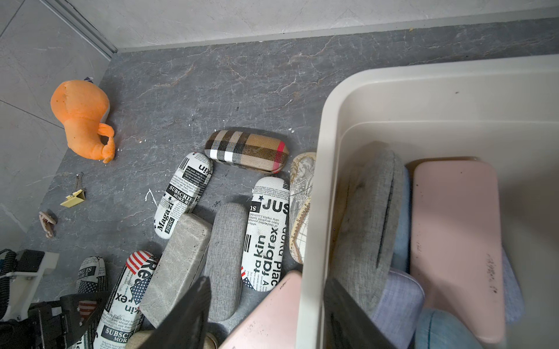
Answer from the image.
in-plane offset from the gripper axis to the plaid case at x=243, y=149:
4.7 centimeters to the left and 2.7 centimeters down
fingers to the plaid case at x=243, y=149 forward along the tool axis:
25.8 centimeters
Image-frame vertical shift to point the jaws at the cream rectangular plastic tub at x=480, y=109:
Up
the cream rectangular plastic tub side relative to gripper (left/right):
Right
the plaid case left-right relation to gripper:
Left
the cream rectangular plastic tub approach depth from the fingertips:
10.7 centimeters
